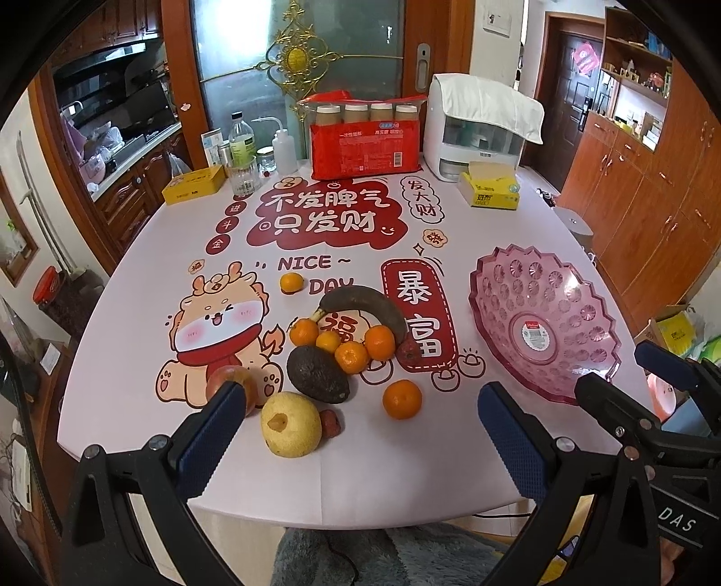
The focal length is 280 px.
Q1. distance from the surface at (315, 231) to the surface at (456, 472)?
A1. ~466 mm.

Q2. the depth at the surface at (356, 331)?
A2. ~385 mm.

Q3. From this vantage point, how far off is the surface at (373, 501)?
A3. ~249 mm.

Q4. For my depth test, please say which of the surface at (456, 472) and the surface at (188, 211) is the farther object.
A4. The surface at (188, 211).

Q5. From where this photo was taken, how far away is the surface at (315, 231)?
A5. ~521 mm.

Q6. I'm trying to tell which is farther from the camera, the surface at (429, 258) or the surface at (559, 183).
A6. The surface at (559, 183).

